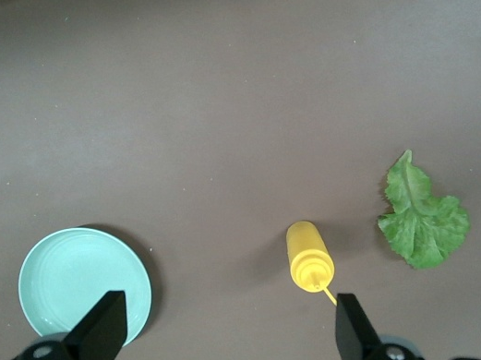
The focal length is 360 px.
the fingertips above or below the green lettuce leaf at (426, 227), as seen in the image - below
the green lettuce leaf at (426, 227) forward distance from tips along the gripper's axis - 33.7 centimetres
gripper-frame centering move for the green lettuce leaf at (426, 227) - 25.5 centimetres to the right and 6.0 centimetres down
